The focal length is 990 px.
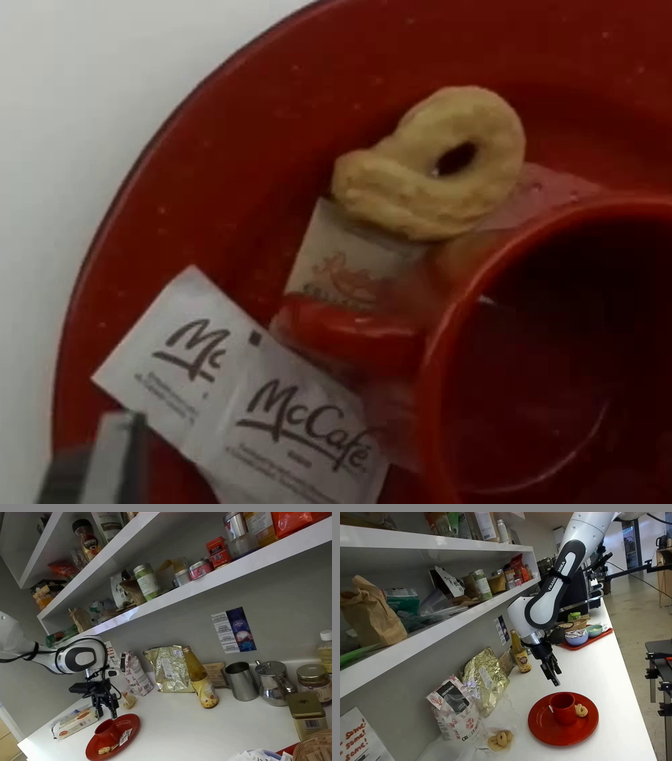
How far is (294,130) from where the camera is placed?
26.9 centimetres

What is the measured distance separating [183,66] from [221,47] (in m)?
0.01

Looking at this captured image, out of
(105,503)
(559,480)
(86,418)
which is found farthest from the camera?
(559,480)

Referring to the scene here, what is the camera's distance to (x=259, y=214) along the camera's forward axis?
270 mm

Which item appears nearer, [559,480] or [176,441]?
[176,441]

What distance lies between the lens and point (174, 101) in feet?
0.91

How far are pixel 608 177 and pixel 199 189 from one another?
11.7 cm

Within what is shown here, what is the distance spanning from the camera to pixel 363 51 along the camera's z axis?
27.0cm

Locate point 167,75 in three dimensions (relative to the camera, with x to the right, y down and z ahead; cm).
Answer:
(-4.8, -4.9, 27.8)

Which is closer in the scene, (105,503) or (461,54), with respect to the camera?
(105,503)

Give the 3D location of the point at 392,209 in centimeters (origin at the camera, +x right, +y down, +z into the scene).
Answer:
(1.5, -1.1, 27.0)

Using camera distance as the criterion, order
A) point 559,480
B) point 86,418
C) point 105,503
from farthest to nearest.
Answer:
point 559,480
point 86,418
point 105,503

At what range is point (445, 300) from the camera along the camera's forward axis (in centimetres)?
22.1

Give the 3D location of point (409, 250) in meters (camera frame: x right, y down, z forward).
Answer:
(0.020, 0.000, 0.283)

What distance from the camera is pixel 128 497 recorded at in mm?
124

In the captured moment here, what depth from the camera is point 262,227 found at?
272mm

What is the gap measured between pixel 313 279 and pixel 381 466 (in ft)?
0.19

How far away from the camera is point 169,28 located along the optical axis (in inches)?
10.97

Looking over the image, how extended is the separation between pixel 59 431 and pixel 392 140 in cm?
11.8

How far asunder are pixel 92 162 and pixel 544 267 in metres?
0.13

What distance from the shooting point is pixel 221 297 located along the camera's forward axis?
0.870ft

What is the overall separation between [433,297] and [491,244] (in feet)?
0.06

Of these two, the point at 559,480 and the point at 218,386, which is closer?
the point at 218,386
